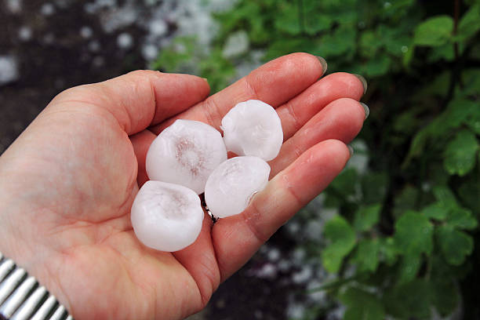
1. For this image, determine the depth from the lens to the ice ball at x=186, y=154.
Close to 24.3 centimeters.
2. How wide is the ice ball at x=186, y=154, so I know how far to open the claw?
Maybe 3.1 centimeters.
